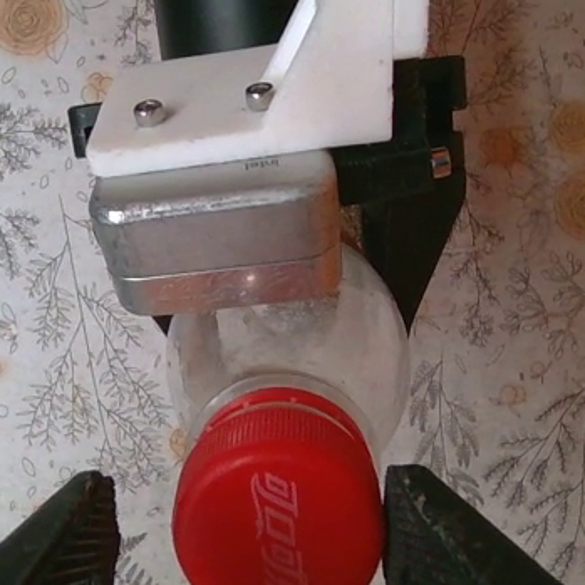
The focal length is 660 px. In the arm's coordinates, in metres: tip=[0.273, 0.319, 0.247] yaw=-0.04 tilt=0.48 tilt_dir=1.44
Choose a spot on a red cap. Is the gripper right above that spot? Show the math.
Red cap: at (277, 522)
Spot straight below the gripper: (247, 496)
Gap right in the picture ~ 0.004 m
Gap up in the picture ~ -0.003 m
Picture right, in the arm's axes = (cos(yaw), sin(yaw)) = (cos(-0.04), sin(-0.04)) = (0.999, -0.040)
Picture up, in the arm's axes = (-sin(yaw), cos(yaw)) = (0.040, 0.999)
Move = gap right * picture right + gap up * picture up = 0.004 * (0.999, -0.040) + (-0.003) * (0.040, 0.999) = (0.004, -0.003) m
New position = tip + move = (0.273, 0.319) + (0.004, -0.003) = (0.277, 0.316) m
Length of the move = sqrt(0.004**2 + (-0.003)**2) = 0.005 m
Lined up (within 0.02 m)? 0.005 < 0.02, so yes
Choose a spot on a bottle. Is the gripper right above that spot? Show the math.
Bottle: at (289, 393)
Spot straight below the gripper: (247, 496)
Gap right in the picture ~ 0.007 m
Gap up in the picture ~ 0.013 m
Picture right, in the arm's axes = (cos(yaw), sin(yaw)) = (cos(-0.04), sin(-0.04)) = (0.999, -0.040)
Picture up, in the arm's axes = (-sin(yaw), cos(yaw)) = (0.040, 0.999)
Move = gap right * picture right + gap up * picture up = 0.007 * (0.999, -0.040) + 0.013 * (0.040, 0.999) = (0.008, 0.013) m
New position = tip + move = (0.273, 0.319) + (0.008, 0.013) = (0.281, 0.332) m
Length of the move = sqrt(0.008**2 + 0.013**2) = 0.015 m
Lined up (within 0.02 m)? 0.015 < 0.02, so yes
